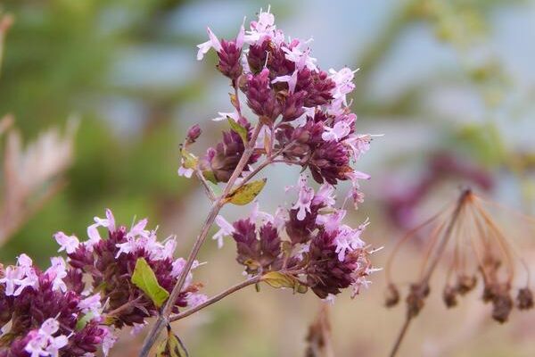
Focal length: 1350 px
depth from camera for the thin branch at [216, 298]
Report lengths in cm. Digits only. 22.5
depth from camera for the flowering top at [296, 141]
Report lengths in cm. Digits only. 23.2
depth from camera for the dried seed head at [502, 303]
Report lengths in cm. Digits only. 28.0
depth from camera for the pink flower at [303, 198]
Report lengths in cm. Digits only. 23.0
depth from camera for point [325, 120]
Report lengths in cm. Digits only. 23.6
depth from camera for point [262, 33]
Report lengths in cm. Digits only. 23.7
